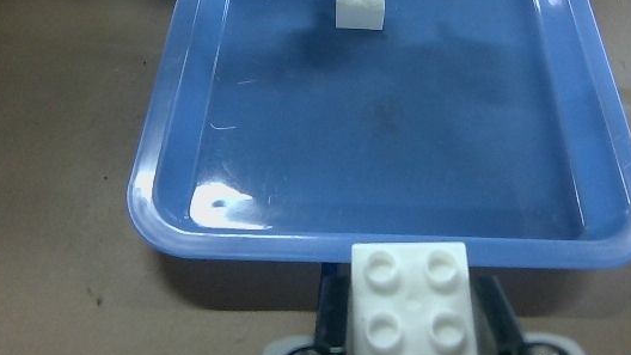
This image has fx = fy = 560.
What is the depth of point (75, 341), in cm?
25.4
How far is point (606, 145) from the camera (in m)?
0.305
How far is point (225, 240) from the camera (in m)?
0.253
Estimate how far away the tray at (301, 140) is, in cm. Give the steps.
Actual span ≈ 25.9 cm
Opposite edges: (164, 54), (608, 69)
Span in pixels = √((608 - 164)² + (69 - 54)²) = 444 px
Distance from the camera = focal length · actual span / span in pixels = 560 · 25.9 / 444 = 32.7 cm
